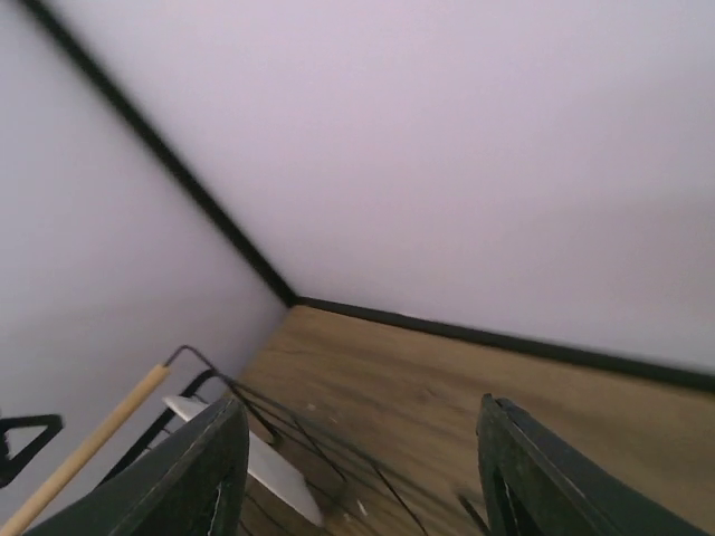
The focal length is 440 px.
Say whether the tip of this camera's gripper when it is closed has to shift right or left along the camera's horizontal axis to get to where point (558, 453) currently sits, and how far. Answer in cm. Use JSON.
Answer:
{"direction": "right", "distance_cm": 3.0}

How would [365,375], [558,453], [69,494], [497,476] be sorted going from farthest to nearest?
[69,494]
[365,375]
[497,476]
[558,453]

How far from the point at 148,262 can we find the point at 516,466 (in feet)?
2.534

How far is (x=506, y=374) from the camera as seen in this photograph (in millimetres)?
509

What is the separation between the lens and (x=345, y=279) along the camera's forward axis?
728 mm

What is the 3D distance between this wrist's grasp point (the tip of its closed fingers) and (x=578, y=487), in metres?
0.047

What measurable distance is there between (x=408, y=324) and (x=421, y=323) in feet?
0.078

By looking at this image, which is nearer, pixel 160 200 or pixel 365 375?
pixel 365 375

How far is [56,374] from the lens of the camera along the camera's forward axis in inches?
26.26

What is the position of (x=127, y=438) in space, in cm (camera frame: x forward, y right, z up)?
(74.5, -39.3, -29.4)

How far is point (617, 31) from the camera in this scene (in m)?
0.260

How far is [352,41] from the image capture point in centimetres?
37.4

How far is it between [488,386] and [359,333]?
249 mm

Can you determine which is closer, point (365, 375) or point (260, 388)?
point (365, 375)

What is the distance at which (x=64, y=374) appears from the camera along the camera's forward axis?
2.213 feet

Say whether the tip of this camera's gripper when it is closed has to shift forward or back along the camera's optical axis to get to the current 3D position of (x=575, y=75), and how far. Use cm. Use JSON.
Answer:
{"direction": "forward", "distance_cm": 19.6}

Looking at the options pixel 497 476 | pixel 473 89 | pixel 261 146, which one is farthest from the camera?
pixel 261 146

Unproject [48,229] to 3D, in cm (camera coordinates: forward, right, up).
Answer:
(64.9, -46.1, 5.8)

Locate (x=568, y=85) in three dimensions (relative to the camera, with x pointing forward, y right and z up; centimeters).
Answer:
(29.9, 14.7, 12.6)

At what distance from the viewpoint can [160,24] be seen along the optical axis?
1.662 feet

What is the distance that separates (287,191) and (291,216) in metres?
0.056

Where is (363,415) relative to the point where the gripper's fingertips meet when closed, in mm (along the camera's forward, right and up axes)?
(480, 9, -161)

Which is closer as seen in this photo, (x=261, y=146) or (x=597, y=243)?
(x=597, y=243)

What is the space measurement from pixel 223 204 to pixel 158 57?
0.279 metres

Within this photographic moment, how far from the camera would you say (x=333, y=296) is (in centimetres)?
80.6

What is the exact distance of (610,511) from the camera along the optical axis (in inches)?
2.08

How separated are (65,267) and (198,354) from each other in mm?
262
